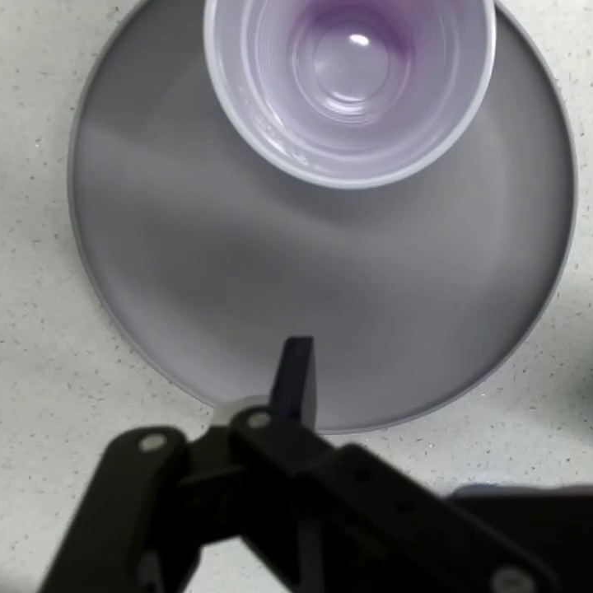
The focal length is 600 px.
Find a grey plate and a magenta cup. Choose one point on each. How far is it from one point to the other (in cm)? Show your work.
Grey plate: at (243, 258), depth ≈ 33.8 cm
Magenta cup: at (352, 77), depth ≈ 30.5 cm
Difference in the image plane ≈ 10.9 cm
Depth difference = 33.8 − 30.5 = 3.3 cm
Total distance = √(difference in the image plane² + depth difference²) = √(10.9² + 3.3²) = 11.4 cm
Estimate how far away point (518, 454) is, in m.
0.387
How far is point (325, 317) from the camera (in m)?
0.350
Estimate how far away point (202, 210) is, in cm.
32.8
